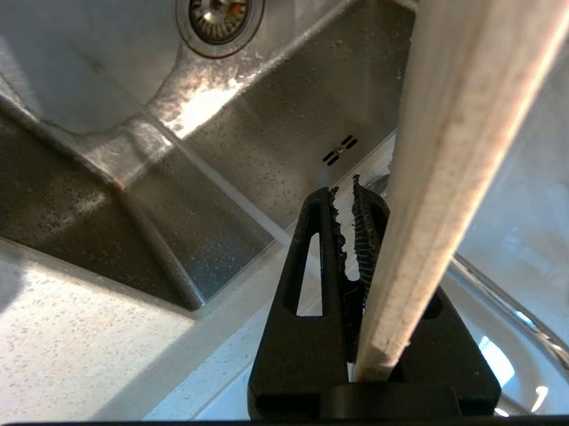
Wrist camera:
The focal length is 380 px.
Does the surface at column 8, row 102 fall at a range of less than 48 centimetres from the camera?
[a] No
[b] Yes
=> b
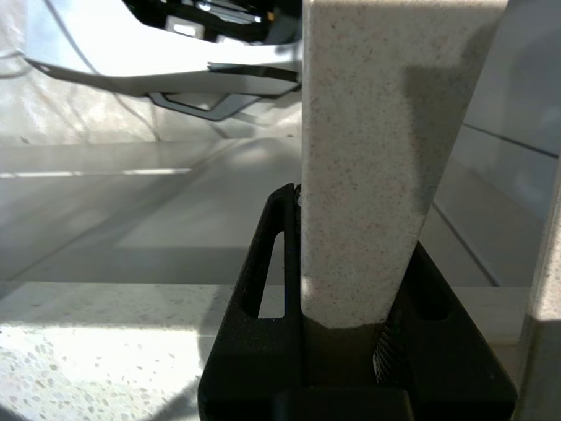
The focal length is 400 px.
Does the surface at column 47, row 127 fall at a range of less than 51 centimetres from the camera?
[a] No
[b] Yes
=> a
